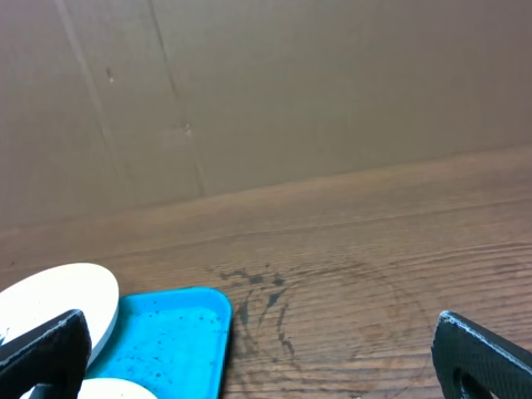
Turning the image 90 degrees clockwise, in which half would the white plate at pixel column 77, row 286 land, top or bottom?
top
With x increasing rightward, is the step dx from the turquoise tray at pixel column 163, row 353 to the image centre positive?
yes
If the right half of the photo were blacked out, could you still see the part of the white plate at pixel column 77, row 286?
yes
